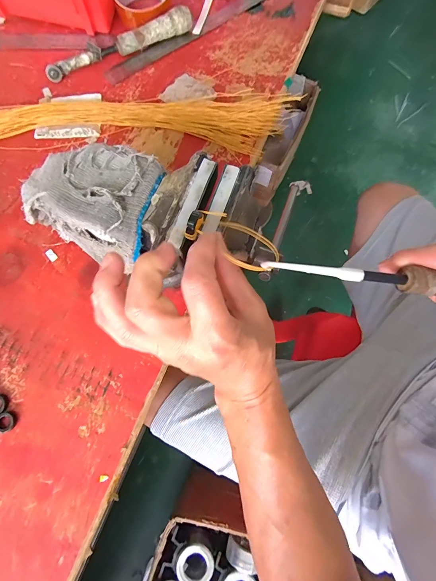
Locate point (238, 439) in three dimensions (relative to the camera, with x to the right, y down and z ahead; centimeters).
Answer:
(1.6, 12.2, 23.6)

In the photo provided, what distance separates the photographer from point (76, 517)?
0.937 ft

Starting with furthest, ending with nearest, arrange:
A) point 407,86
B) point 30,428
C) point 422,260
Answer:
point 407,86
point 30,428
point 422,260

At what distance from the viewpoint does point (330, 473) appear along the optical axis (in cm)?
34.9

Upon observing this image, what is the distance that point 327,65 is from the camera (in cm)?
149.5

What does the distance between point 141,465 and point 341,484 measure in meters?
0.848

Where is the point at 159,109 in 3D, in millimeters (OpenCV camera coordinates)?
(-81, -248, 396)

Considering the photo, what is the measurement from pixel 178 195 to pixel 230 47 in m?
0.365

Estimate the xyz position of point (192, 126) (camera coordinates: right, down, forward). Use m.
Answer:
(-0.034, -0.223, 0.390)

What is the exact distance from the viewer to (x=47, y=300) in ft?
1.116

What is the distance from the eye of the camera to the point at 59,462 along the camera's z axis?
0.981 feet

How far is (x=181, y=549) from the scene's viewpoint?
0.624 metres

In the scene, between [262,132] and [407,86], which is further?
[407,86]

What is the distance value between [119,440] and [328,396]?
27.4 centimetres

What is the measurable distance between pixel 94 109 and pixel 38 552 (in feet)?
1.704

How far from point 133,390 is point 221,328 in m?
0.194

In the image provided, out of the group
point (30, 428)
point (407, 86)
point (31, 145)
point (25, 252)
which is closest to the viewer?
point (30, 428)

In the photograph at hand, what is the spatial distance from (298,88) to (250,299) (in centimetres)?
87.0

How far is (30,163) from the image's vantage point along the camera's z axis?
0.391m

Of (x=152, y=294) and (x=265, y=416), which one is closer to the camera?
(x=152, y=294)

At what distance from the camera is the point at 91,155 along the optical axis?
0.255m

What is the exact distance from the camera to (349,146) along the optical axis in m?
1.322
